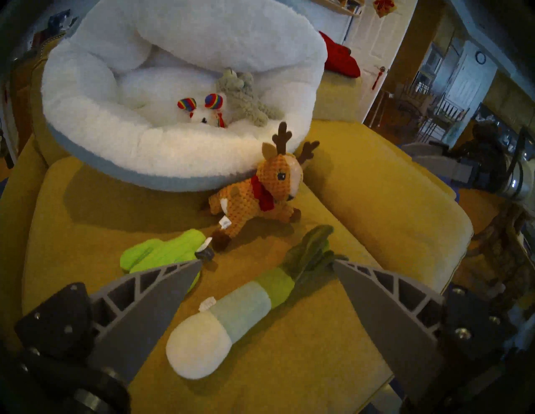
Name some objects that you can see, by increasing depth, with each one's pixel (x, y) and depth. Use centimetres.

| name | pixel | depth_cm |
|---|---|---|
| plush leek toy | [196, 348] | 16.3 |
| lime green plush toy | [151, 253] | 23.3 |
| yellow sofa | [88, 257] | 24.3 |
| reindeer plush toy | [276, 181] | 28.2 |
| white fluffy pet bed | [112, 89] | 30.2 |
| gray plush toy | [242, 103] | 34.9 |
| white plush toy | [211, 114] | 35.5 |
| red cushion | [339, 60] | 74.8 |
| wooden chair | [444, 115] | 240.4 |
| wooden chair | [410, 100] | 254.5 |

